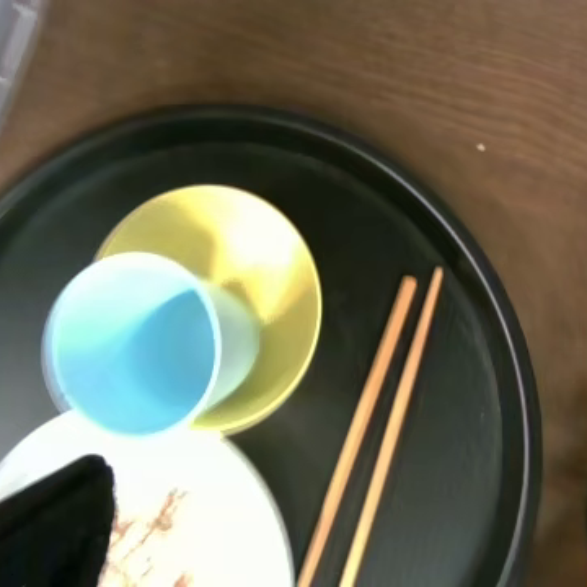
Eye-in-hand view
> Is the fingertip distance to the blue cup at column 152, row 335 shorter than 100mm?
no
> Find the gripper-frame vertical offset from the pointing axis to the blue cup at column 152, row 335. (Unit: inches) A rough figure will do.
3in down
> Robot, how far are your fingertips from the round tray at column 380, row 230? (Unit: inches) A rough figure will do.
8in
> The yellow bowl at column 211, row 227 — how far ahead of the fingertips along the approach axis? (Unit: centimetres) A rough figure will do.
19cm
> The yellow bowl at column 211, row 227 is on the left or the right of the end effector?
left
